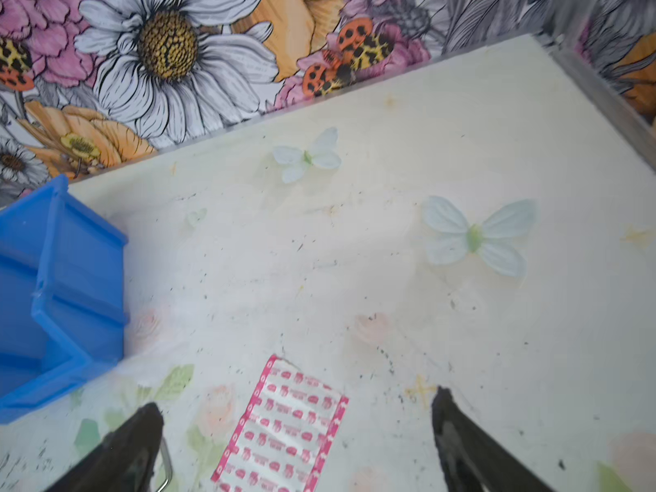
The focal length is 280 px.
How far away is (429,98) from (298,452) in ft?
1.429

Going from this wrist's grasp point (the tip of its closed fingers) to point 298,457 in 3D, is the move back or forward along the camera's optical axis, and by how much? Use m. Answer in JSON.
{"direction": "forward", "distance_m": 0.141}

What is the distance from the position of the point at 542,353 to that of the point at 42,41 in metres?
0.697

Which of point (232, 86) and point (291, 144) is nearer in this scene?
point (291, 144)

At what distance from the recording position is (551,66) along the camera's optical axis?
1.291 feet

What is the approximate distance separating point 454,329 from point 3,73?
2.341 feet

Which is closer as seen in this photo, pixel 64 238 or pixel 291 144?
pixel 64 238

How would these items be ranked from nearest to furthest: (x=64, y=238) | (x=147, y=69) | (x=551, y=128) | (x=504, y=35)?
1. (x=64, y=238)
2. (x=551, y=128)
3. (x=147, y=69)
4. (x=504, y=35)

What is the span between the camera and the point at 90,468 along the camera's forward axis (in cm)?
5.8

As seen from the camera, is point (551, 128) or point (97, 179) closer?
point (551, 128)

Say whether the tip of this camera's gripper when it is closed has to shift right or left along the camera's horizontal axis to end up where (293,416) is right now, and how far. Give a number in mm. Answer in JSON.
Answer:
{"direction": "left", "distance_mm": 21}

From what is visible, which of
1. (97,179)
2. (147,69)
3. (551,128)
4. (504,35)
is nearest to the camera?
(551,128)

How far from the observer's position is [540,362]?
0.784 feet

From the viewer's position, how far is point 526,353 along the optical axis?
0.800 feet

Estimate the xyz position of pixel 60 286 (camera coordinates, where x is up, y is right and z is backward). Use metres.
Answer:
(-0.039, -0.282, -0.258)

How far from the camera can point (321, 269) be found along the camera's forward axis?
12.42 inches

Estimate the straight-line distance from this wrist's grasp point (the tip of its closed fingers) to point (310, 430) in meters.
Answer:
0.180

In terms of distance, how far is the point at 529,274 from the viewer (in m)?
0.274

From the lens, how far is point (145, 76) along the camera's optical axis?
0.429 meters

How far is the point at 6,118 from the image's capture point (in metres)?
0.440

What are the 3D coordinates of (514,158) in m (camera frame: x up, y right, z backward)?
(0.091, 0.206, -0.338)

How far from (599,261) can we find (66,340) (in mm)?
499

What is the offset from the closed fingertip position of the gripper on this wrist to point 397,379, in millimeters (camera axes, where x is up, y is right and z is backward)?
(-58, 73, -158)

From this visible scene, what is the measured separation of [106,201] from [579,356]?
2.172 ft

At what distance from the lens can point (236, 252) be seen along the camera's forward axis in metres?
0.351

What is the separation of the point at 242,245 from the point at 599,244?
1.197ft

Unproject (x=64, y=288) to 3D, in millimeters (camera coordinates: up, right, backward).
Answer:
(-42, -282, -263)
